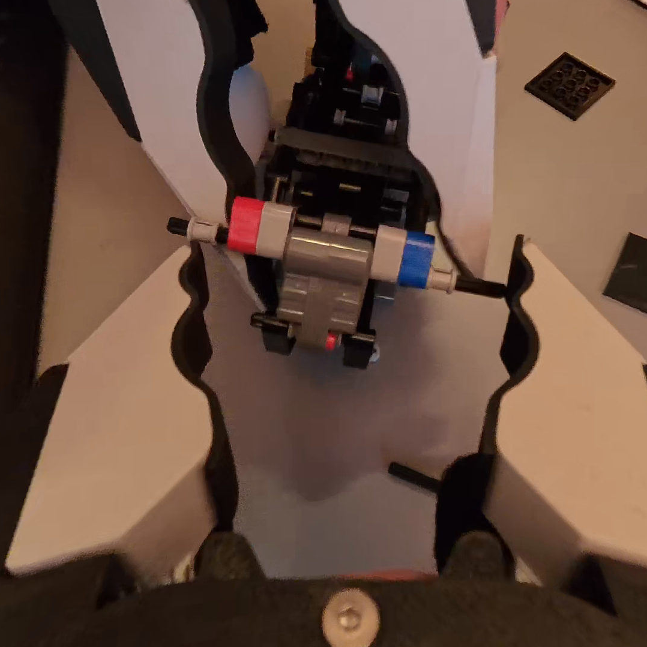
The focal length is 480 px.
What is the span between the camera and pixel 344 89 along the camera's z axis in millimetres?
166

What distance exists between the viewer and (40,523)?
67 millimetres

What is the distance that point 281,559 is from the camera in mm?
181

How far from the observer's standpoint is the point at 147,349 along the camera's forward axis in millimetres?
93

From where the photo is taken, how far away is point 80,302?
0.751 ft

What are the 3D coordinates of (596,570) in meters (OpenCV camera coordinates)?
(0.034, 0.030, 0.060)

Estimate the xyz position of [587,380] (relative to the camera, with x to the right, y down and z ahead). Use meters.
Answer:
(0.046, 0.010, 0.082)

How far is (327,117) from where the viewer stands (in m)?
0.165

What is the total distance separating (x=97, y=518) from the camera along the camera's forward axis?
6.7 cm

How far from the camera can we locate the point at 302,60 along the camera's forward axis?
262 millimetres

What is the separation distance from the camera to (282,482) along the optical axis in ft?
0.622

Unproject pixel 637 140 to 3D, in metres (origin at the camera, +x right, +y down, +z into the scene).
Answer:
(0.151, -0.088, 0.215)

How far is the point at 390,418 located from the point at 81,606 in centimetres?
14.3

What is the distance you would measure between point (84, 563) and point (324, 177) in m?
0.123
